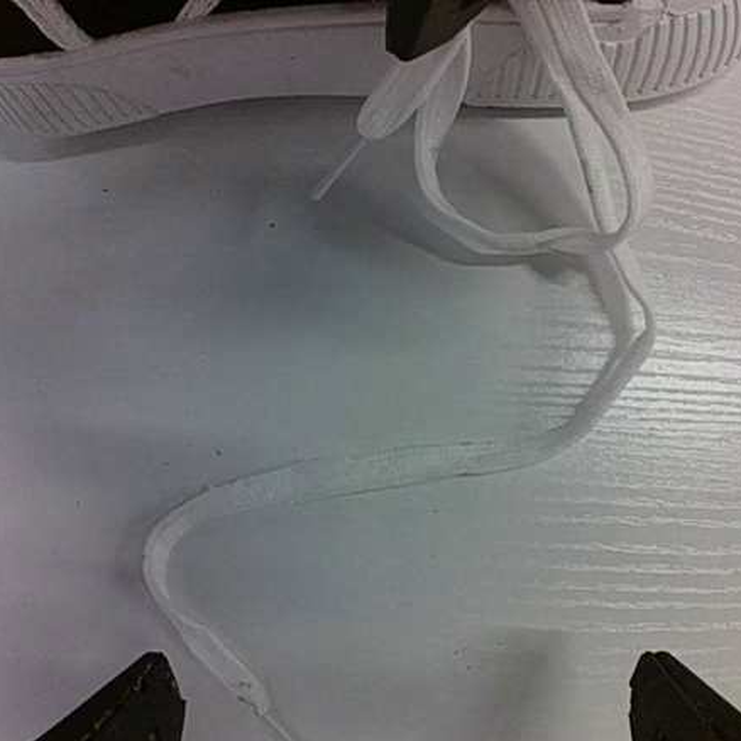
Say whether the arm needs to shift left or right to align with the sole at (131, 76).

Left.

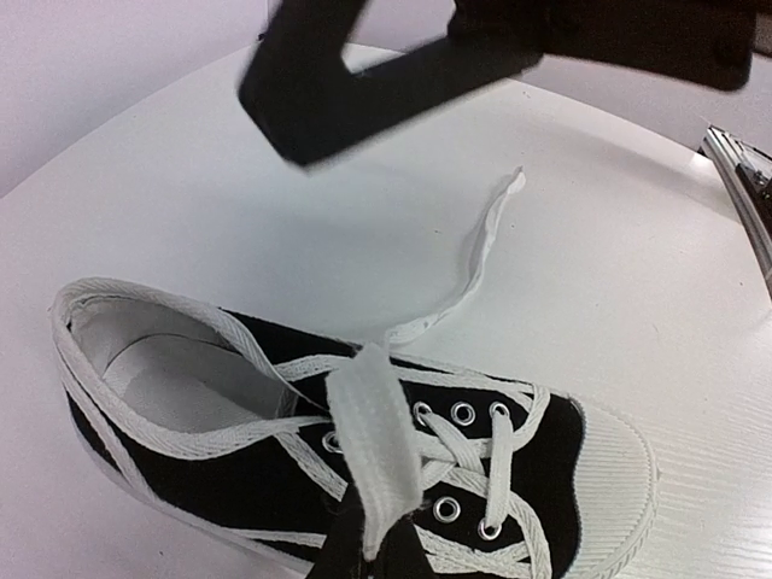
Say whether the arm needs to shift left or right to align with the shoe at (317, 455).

Left.

